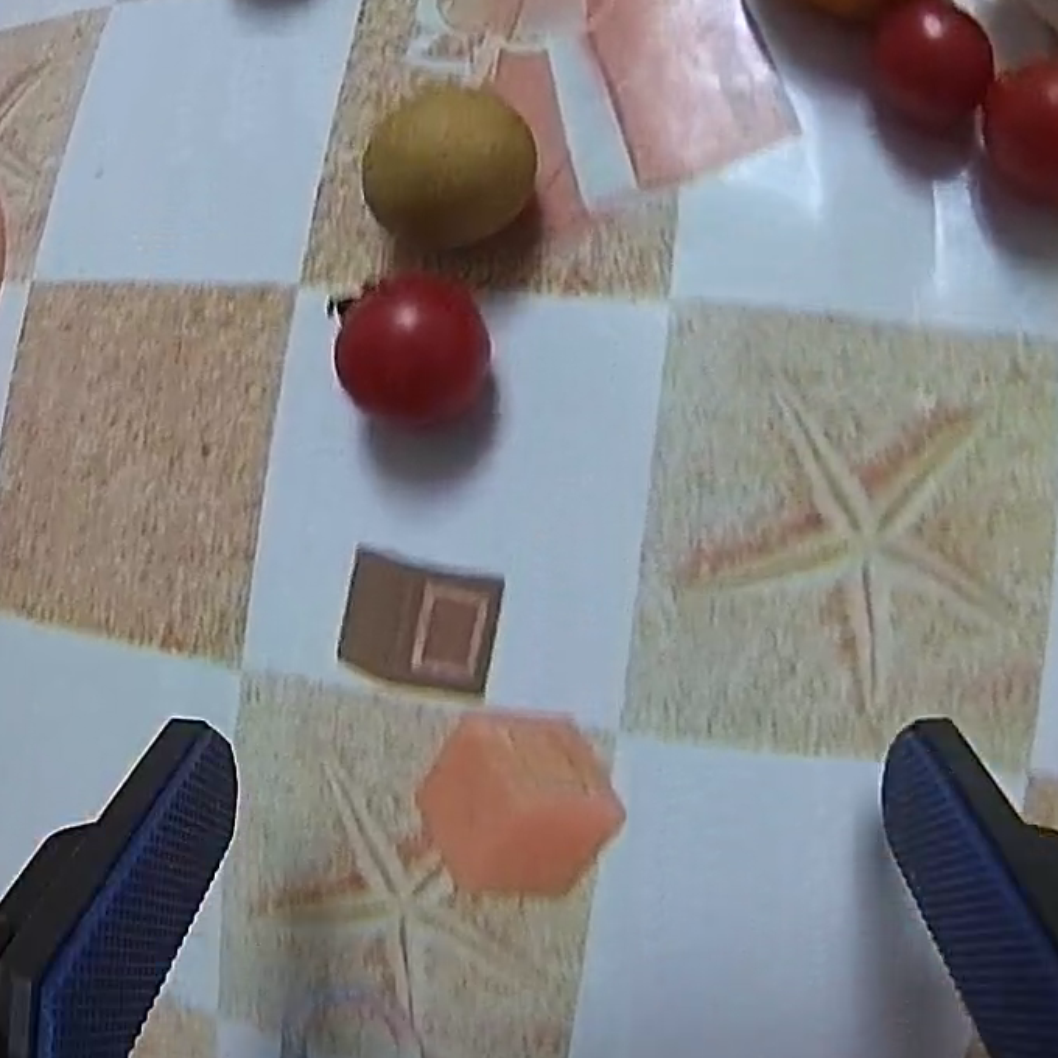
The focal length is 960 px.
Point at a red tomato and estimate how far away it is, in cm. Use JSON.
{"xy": [411, 347], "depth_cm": 13.5}
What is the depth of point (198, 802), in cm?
10.2
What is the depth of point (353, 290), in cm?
15.8
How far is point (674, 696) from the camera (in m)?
0.139
